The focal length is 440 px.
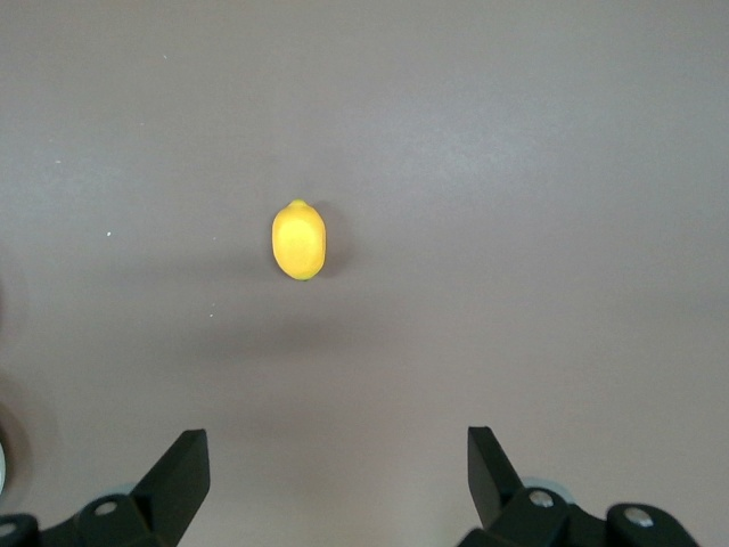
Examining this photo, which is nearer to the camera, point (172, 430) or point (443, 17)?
point (443, 17)

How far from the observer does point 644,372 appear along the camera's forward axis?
1.812 ft

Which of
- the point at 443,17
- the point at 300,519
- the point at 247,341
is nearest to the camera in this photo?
the point at 443,17

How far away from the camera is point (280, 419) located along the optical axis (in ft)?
1.886

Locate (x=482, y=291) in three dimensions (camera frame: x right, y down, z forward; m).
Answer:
(0.141, 0.019, 0.540)

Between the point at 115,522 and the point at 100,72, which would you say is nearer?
the point at 115,522

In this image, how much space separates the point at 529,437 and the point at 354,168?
16.09 inches

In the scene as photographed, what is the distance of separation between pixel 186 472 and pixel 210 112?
47.5 cm

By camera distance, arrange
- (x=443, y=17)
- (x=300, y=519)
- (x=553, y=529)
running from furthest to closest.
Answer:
(x=300, y=519)
(x=443, y=17)
(x=553, y=529)

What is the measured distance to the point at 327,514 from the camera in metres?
0.597

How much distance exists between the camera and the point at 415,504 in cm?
59.2

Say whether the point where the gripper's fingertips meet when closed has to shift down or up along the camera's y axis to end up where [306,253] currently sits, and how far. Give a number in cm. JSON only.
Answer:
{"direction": "up", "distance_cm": 8.4}

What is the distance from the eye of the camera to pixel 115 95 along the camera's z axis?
1.679 feet

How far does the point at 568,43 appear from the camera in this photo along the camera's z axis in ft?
1.606

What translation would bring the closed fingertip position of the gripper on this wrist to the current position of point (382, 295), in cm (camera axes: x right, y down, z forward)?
(2.9, -3.5, 38.1)

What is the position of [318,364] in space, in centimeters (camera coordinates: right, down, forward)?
(-6.2, 11.3, 56.2)

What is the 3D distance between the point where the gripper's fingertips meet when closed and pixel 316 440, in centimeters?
44.8

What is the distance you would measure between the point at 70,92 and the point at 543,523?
0.630 metres

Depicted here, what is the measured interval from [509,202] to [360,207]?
0.581 feet

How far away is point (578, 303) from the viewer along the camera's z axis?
1.771 ft

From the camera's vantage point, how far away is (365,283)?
0.543m

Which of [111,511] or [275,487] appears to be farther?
[275,487]

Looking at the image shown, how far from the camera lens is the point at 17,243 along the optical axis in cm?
54.4

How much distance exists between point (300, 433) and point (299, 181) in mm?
323

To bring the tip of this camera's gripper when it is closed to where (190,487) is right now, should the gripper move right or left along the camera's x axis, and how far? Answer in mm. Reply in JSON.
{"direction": "left", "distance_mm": 44}

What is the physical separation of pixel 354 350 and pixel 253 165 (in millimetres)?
257

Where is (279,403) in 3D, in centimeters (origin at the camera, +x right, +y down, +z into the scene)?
(-11.4, 16.7, 57.1)
